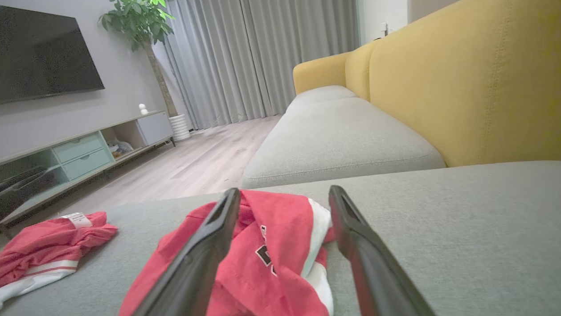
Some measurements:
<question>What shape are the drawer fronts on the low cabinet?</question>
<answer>Rectangular</answer>
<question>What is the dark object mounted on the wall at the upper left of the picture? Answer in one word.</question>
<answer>Television</answer>
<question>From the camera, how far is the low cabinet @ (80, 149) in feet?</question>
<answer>6.1</answer>
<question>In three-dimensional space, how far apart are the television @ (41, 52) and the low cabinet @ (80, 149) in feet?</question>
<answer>3.1</answer>
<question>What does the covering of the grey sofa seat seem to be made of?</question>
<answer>Woven fabric</answer>
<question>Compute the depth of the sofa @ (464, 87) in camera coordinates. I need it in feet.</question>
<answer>1.6</answer>
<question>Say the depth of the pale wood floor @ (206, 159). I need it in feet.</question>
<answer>7.1</answer>
